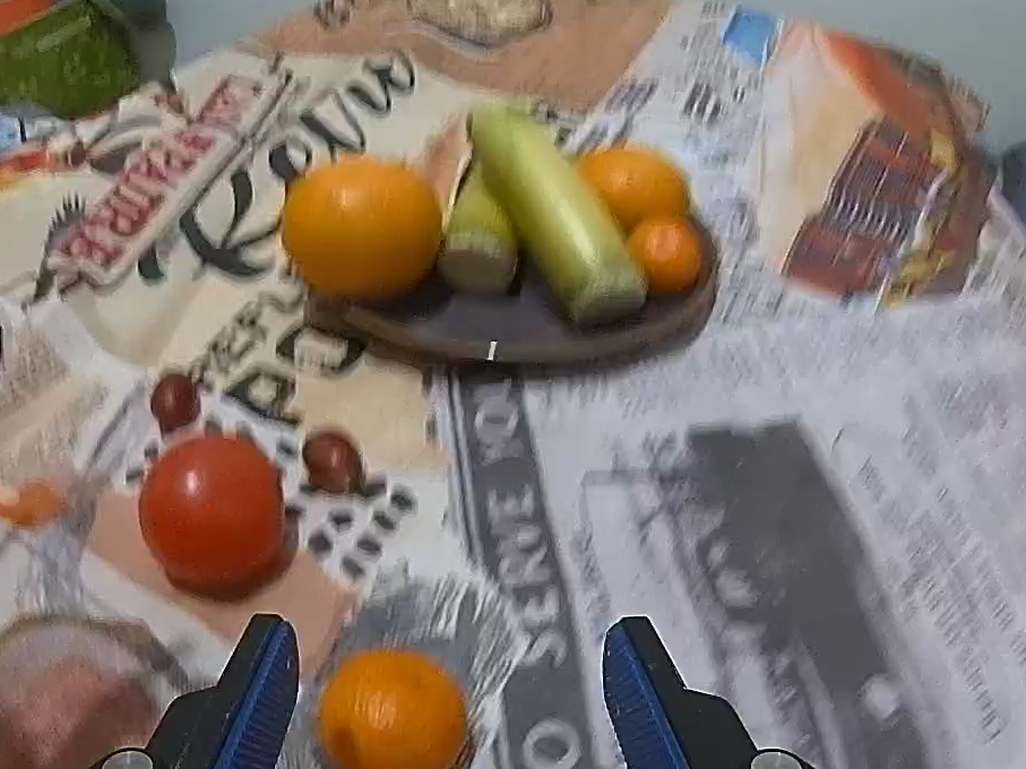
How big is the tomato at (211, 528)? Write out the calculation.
Actual size: about 4.8 cm
Opposite edges: (211, 435), (211, 592)
Apparent size = 592 - 435 = 157 px
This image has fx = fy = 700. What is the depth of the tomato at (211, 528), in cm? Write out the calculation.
Distance = focal length * actual size / apparent size = 700 * 4.8 / 157 = 21.4 cm
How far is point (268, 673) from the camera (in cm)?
10.0
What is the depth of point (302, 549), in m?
0.223
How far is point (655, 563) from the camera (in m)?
0.214
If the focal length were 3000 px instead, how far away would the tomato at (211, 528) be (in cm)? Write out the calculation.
Distance = focal length * actual size / apparent size = 3000 * 4.8 / 157 = 91.7 cm
